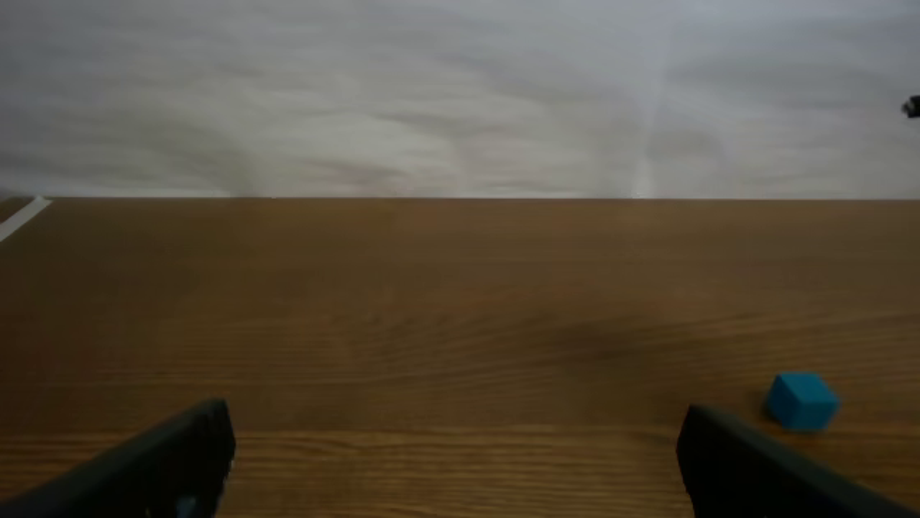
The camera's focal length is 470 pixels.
The blue cube @ [802, 403] is at a depth of 297 millimetres.
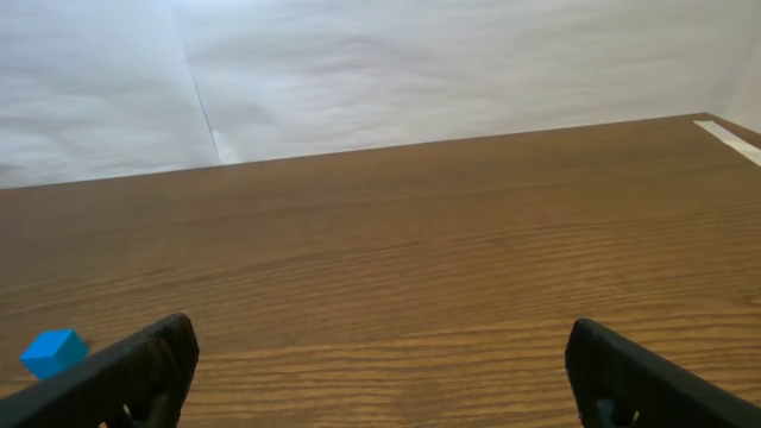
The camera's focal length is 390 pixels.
The small blue cube @ [56, 350] is at a depth of 299 millimetres.
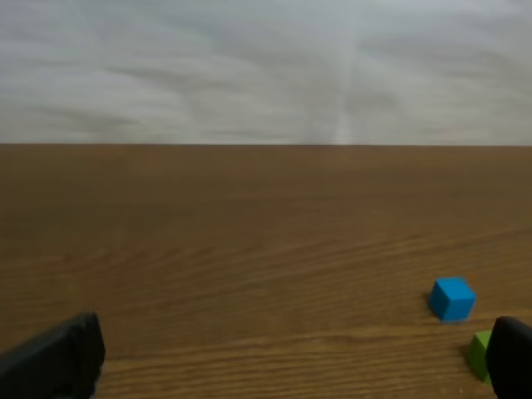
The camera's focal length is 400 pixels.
The green cube @ [474, 359] is at a depth of 312 millimetres.
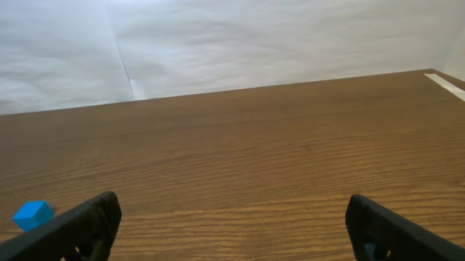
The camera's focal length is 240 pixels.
The small blue cube @ [34, 213] is at a depth of 299 millimetres.
